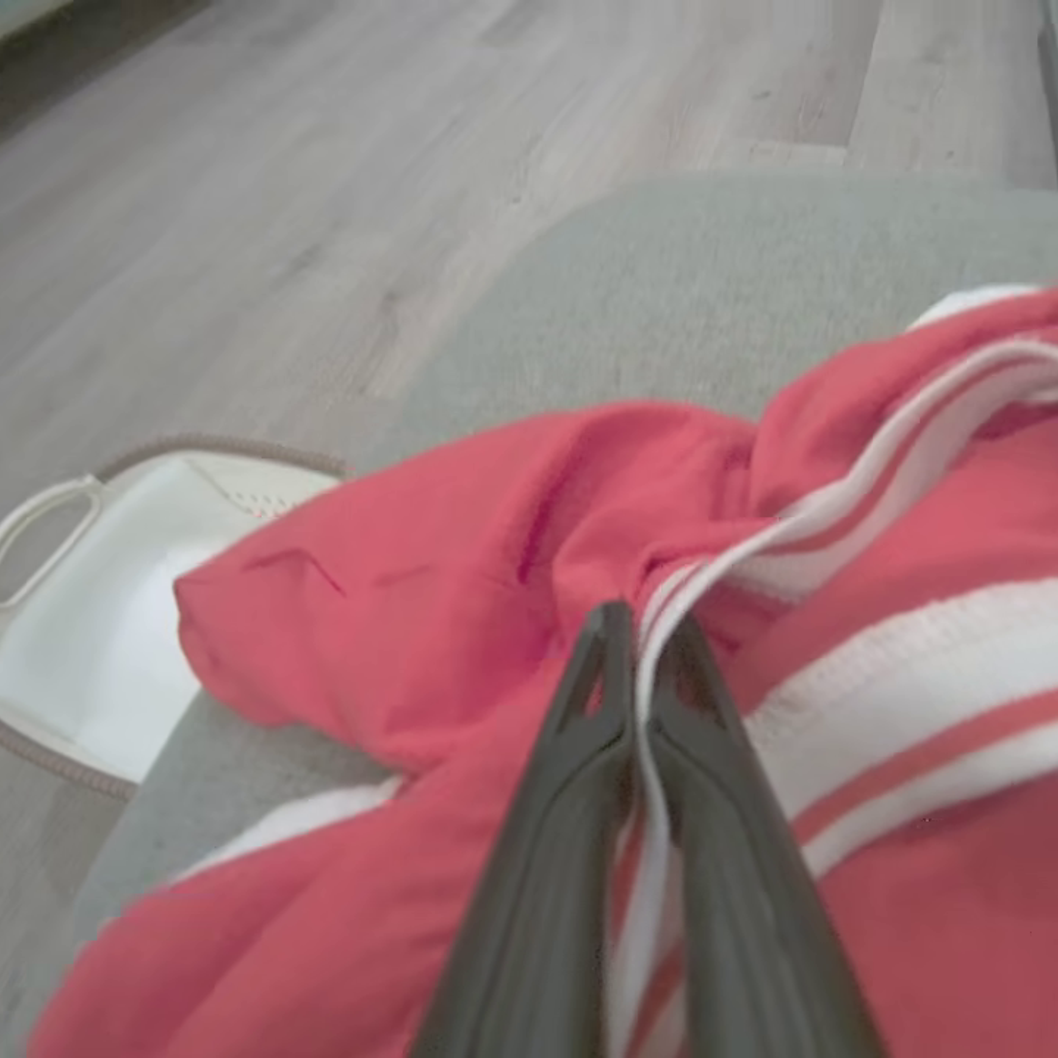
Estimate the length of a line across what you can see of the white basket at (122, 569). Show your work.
Real size ~ 23.6 cm
Edge pixels: (7, 748), (207, 439)
Size in pixels = sqrt((207 - 7)**2 + (748 - 439)**2) = 368 px
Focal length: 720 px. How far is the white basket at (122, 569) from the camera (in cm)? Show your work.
Distance from the camera = focal length * real size / size in pixels = 720 * 23.6 / 368 = 46.2 cm
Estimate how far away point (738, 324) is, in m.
0.210
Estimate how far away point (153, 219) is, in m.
1.008
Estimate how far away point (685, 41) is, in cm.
117.8
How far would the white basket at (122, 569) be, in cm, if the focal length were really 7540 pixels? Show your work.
Distance from the camera = focal length * real size / size in pixels = 7540 * 23.6 / 368 = 483.5 cm
